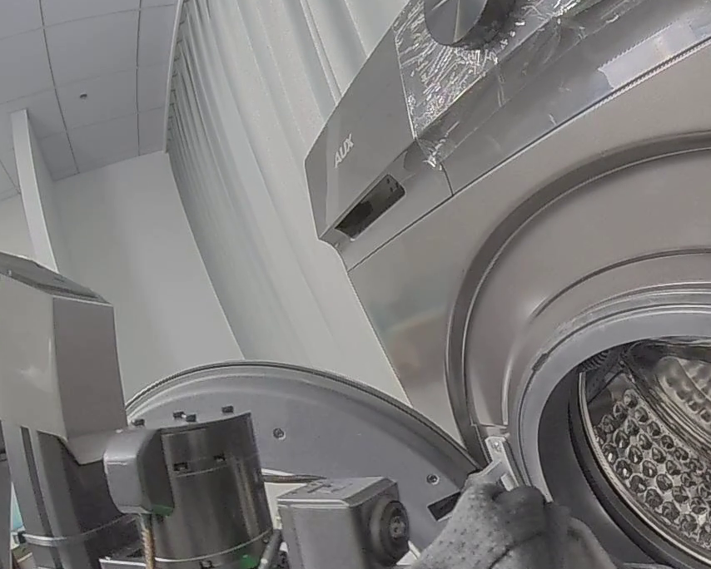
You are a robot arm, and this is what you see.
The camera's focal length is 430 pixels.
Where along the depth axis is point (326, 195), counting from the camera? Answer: 16.2 in
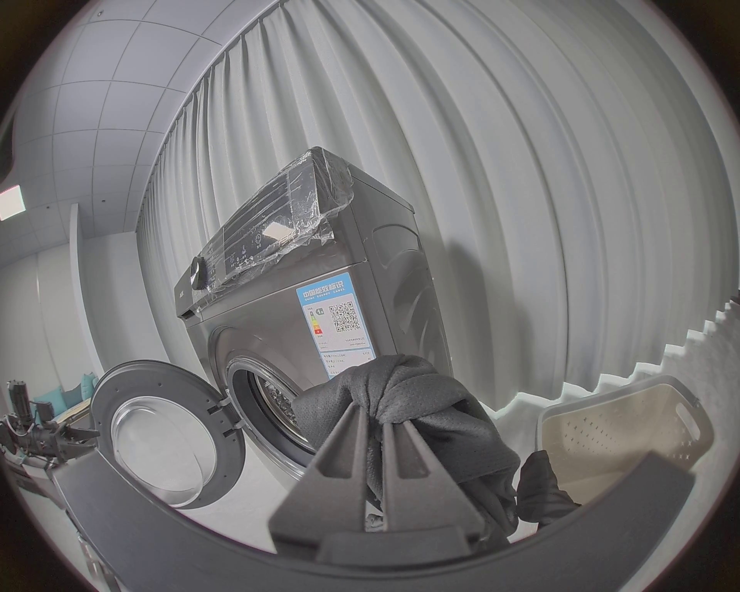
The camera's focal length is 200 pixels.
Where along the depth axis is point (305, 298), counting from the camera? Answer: 8.0 in
